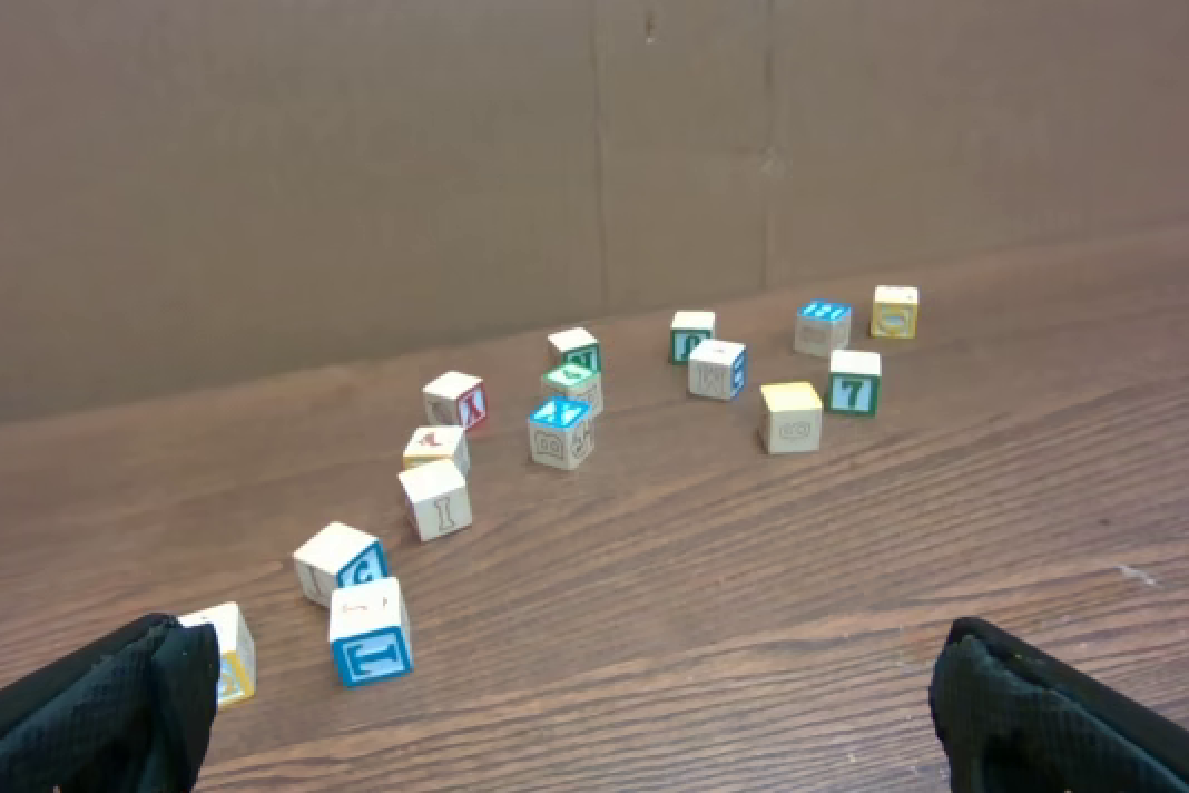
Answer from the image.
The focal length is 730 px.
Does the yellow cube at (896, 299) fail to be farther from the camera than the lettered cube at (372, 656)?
no
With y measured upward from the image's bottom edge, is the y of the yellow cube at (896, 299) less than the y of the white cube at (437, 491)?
no
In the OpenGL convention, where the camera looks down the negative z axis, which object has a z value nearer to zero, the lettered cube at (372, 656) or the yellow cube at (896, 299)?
the lettered cube
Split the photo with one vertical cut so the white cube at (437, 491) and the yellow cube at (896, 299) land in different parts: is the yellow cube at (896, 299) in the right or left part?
right
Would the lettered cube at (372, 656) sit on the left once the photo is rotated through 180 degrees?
no
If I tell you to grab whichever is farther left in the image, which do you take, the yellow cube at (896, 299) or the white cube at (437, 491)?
the white cube
